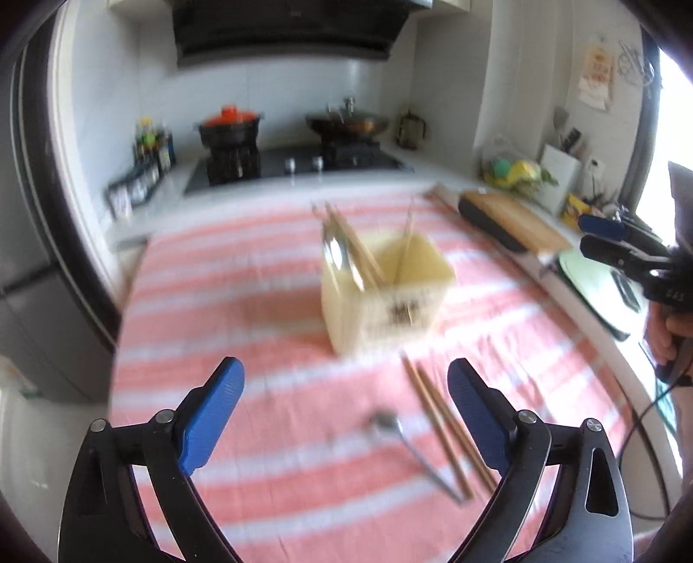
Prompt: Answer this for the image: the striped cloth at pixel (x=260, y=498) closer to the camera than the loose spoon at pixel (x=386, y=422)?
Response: Yes

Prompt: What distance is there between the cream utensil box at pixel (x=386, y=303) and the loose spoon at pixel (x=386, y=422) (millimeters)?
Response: 149

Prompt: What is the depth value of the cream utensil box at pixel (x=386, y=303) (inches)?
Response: 11.5

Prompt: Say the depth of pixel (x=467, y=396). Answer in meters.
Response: 0.088

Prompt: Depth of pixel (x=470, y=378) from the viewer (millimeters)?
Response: 90

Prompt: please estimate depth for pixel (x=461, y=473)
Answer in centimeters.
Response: 24.3

